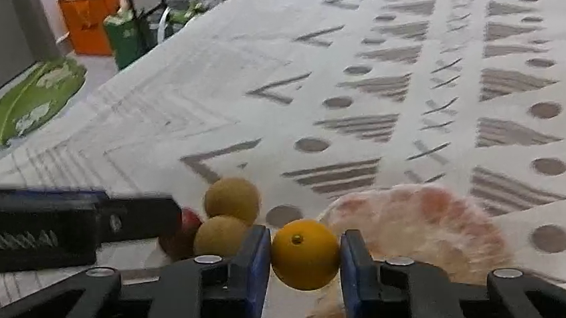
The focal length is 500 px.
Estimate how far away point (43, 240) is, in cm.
13.0
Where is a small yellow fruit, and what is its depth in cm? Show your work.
Position in the image: (303, 246)
Edge pixels: (305, 219), (305, 290)
Size in the image = 290 − 219 = 71 px
True size ≈ 1.9 cm
Distance from the camera = focal length × true size ÷ size in the image = 500 × 1.9 ÷ 71 = 13.4 cm
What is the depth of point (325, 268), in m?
0.126
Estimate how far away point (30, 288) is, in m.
0.215
